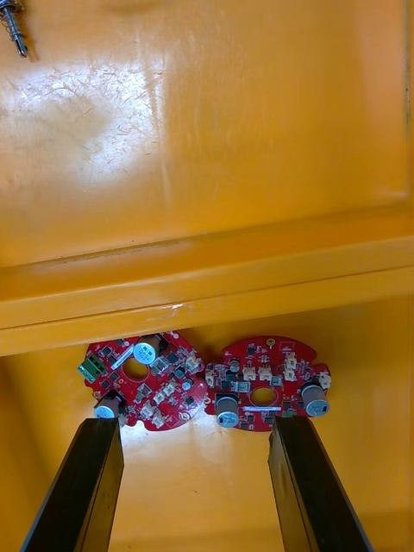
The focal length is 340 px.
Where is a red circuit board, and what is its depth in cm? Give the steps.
Pixel: (285, 366)
Opposite edges: (207, 386), (330, 380)
Size in pixels = sqrt((330 - 207)^2 + (386 - 380)^2) = 123 px
Real size: about 8.7 cm
Depth = focal length * real size / size in pixels = 340 * 8.7 / 123 = 24.0 cm
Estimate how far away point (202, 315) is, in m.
0.172
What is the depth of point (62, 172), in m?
0.215
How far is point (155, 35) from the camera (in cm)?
19.3
